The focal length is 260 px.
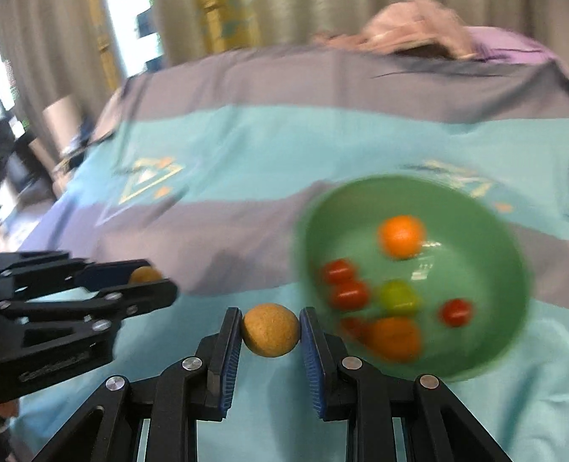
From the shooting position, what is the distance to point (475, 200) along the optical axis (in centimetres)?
20.4

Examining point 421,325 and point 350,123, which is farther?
point 350,123

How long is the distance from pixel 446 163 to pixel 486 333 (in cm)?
35.4

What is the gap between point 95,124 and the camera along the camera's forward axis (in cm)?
95.9

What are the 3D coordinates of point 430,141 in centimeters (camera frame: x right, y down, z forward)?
(28.8, -18.0, 43.4)

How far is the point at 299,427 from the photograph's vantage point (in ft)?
0.442

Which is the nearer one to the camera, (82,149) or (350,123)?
(350,123)

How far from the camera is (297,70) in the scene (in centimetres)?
46.0

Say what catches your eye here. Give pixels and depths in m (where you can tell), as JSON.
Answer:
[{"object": "tan round fruit", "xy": [270, 329], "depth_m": 0.105}, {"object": "bowl", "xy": [496, 228]}]

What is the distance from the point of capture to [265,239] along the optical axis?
0.264 m

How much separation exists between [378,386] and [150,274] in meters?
0.145

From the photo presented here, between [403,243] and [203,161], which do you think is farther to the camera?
[203,161]

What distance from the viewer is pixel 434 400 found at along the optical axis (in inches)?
2.05

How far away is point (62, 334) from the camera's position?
0.067 metres

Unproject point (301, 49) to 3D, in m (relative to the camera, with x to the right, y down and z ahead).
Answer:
(0.041, -0.387, 0.456)

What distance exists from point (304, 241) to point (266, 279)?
53 mm

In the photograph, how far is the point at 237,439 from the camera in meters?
0.131

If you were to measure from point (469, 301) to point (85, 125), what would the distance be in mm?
1045
